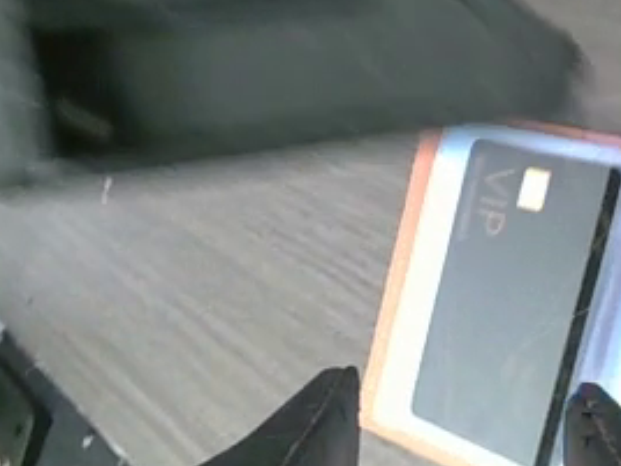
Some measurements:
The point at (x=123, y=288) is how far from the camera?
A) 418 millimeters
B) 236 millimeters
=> A
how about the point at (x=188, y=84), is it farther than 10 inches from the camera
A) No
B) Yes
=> A
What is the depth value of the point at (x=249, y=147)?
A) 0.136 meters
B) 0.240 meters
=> A
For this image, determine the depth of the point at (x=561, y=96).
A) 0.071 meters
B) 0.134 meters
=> B
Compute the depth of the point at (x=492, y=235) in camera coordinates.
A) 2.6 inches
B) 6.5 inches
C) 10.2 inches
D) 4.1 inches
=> C
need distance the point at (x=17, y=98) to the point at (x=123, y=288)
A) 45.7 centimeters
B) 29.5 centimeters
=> B
